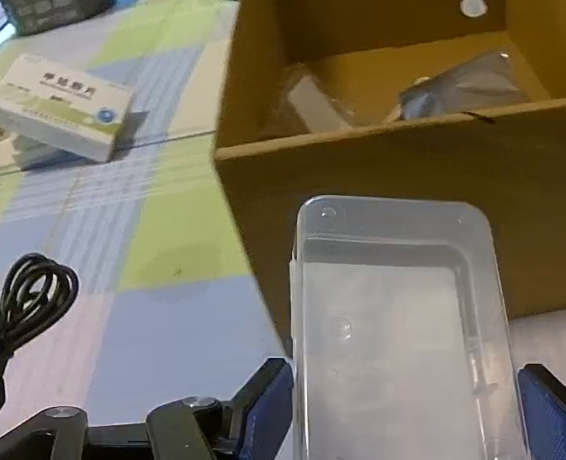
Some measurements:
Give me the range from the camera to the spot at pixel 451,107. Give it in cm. 37.9 cm
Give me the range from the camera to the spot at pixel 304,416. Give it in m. 0.140 m
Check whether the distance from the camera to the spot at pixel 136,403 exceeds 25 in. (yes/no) no
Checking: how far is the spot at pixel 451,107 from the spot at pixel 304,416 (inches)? 11.3 in
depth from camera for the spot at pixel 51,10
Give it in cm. 78.7 cm
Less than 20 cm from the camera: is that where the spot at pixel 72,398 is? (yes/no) no
